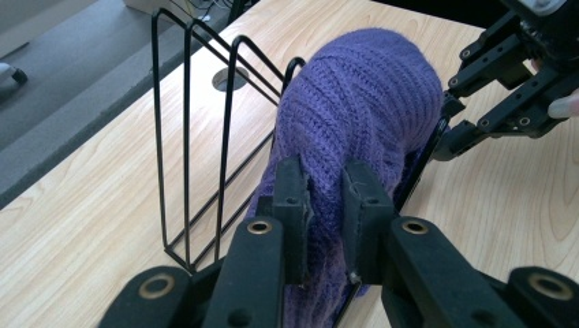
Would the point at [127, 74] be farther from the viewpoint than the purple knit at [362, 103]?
Yes.
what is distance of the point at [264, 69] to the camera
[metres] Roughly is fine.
That's 0.39 metres.
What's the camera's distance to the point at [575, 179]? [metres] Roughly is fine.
Estimated at 0.27 metres.
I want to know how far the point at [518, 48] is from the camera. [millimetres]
About 189 millimetres.
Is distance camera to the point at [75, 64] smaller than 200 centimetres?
Yes.
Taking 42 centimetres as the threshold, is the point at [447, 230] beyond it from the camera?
No.
